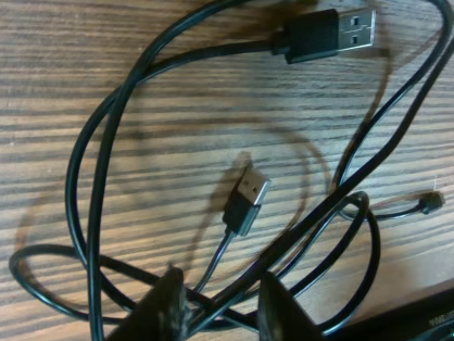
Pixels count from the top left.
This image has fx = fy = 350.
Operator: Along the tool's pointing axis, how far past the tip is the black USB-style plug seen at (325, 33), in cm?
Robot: 5.4
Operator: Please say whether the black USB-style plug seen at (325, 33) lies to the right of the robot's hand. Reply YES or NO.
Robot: YES
